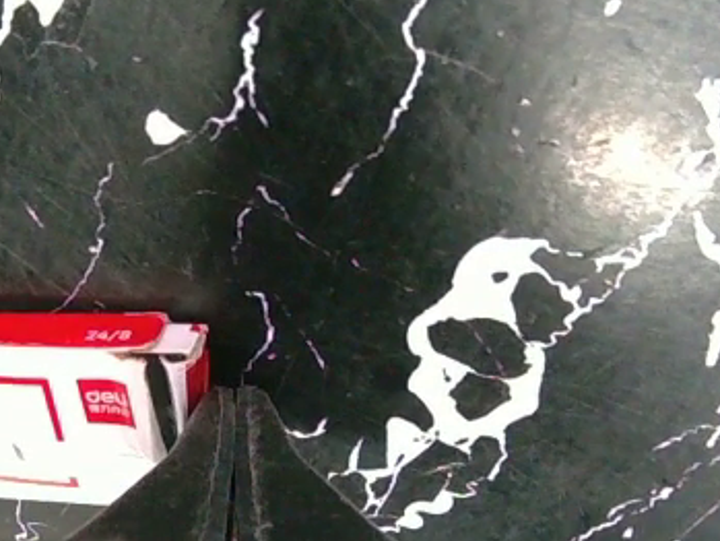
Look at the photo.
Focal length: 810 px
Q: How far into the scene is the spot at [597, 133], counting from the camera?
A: 11.7 centimetres
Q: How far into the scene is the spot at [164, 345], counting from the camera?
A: 13.4 centimetres
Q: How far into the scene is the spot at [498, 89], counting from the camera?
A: 11.5 centimetres
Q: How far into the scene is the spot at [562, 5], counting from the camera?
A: 10.9 centimetres
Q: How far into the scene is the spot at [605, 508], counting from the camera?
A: 15.4 centimetres
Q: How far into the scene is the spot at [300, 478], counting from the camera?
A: 10.0 centimetres
